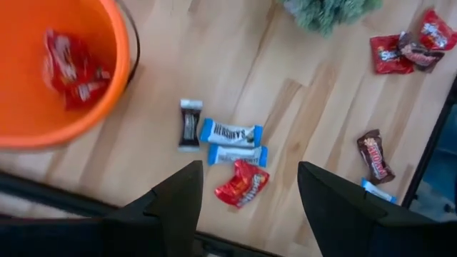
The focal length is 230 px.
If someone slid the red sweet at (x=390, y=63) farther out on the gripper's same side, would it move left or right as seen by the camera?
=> Right.
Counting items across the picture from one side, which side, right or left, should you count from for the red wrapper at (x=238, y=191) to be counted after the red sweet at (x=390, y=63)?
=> Right.
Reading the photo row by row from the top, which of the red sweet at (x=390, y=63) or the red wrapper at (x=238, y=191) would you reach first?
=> The red sweet.
